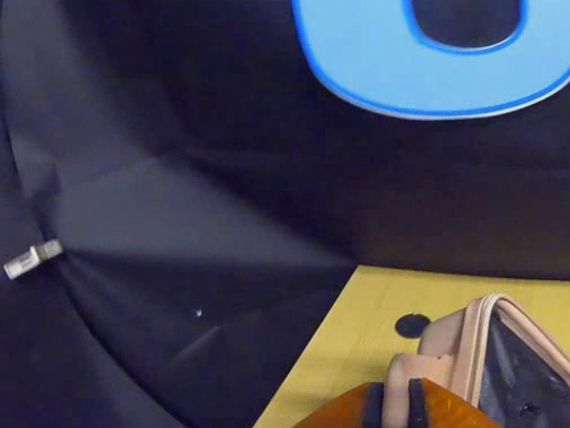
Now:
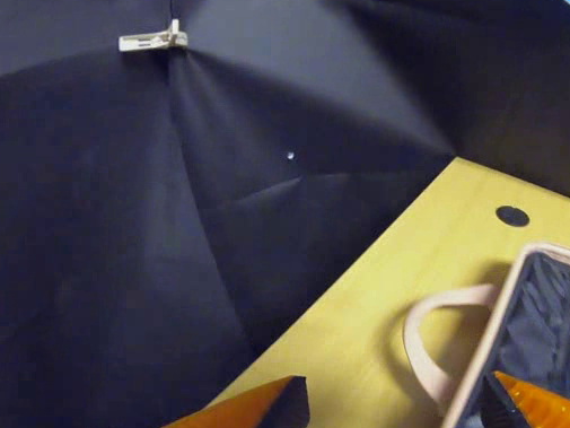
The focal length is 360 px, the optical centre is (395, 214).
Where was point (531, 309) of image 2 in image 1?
out of view
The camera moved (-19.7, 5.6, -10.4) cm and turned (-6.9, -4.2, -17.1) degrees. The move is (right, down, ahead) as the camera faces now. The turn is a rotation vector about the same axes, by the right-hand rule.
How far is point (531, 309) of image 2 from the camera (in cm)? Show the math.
Match in image 1: out of view, so can't triangulate
Depth by eye ≈ 32.5 cm
